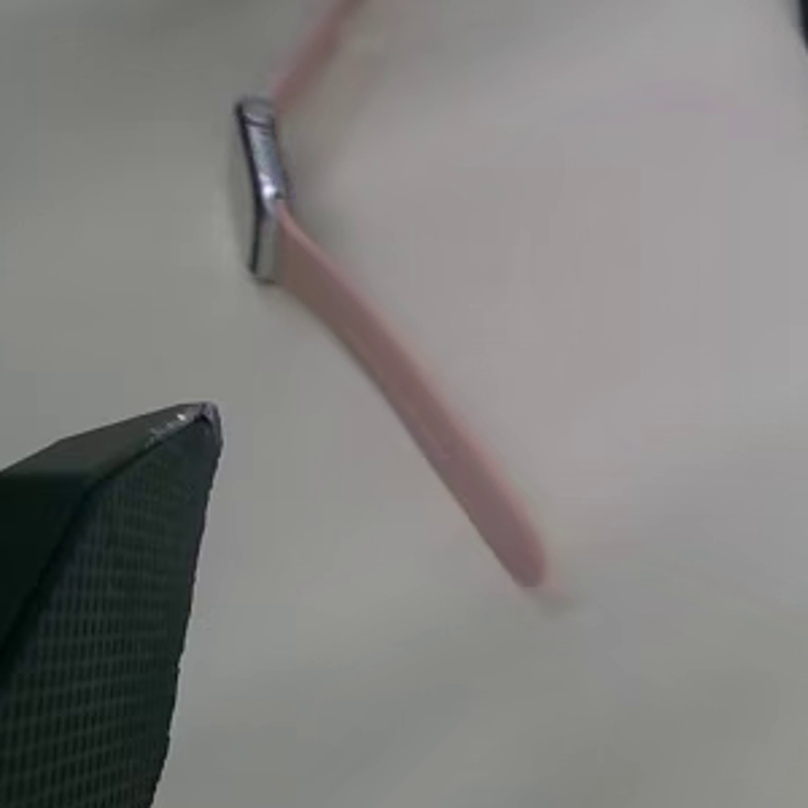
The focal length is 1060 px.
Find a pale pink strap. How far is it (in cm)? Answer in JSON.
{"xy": [311, 273], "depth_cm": 26.0}
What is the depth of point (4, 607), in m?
0.062
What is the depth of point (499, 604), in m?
0.220
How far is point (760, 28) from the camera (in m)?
0.320
